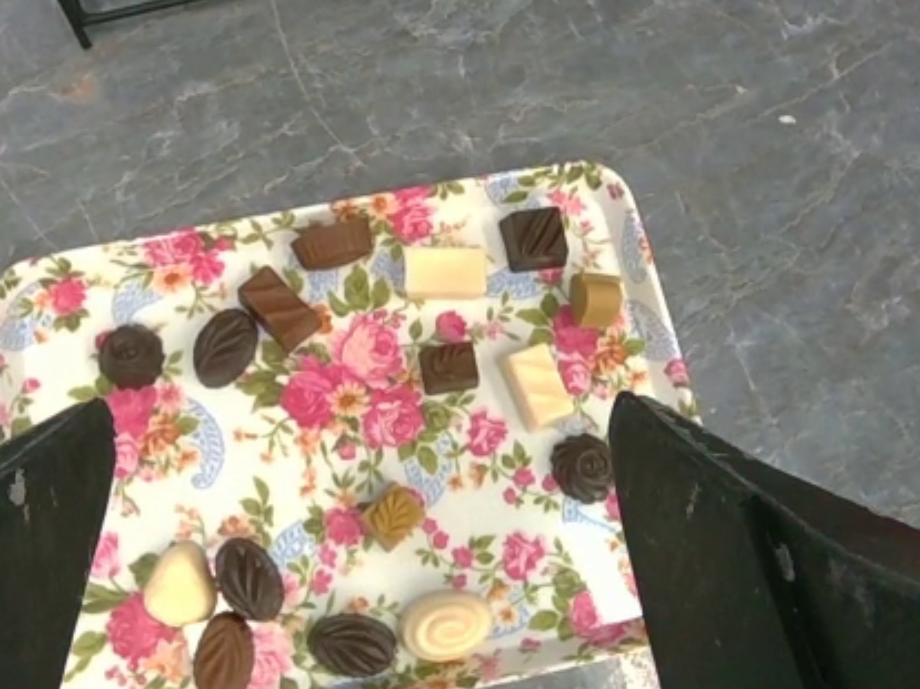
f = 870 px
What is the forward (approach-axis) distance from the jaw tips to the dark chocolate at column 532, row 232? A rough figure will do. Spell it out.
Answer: Twenty centimetres.
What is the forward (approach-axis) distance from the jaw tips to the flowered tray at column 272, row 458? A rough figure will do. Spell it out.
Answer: Eleven centimetres.
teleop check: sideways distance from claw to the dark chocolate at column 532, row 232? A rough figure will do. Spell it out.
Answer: Right eight centimetres.
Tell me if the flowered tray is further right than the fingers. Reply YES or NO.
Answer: NO.
